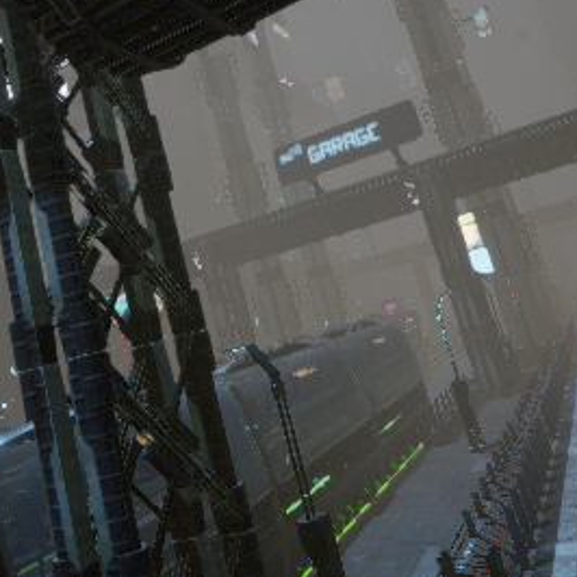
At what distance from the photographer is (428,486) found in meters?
23.5

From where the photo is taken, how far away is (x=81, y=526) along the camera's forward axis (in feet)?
29.2

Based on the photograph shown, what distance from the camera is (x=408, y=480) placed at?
24799 millimetres

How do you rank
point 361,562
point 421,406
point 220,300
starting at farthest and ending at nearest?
point 220,300
point 421,406
point 361,562

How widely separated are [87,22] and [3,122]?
187 centimetres

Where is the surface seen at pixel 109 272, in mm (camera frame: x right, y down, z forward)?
(-11730, -1244, 43931)

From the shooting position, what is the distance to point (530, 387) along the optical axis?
99.2 feet

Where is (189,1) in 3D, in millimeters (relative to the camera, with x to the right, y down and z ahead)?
(-1287, -3713, 8402)

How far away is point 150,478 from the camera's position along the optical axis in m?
14.1

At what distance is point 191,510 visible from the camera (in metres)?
11.2

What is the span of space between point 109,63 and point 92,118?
6.59 ft

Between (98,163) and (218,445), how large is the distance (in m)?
4.98

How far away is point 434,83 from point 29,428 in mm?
39496

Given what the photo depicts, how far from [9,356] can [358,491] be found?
92.0 feet

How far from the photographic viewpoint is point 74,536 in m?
8.77

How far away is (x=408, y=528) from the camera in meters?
19.9

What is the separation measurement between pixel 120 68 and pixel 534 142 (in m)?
28.3

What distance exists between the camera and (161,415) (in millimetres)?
9793

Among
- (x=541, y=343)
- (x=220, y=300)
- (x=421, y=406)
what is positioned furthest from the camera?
(x=541, y=343)

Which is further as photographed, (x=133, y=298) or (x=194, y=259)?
(x=194, y=259)

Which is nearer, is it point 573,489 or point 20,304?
point 20,304

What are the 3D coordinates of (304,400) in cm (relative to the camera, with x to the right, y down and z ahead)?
(32, 318, 2174)
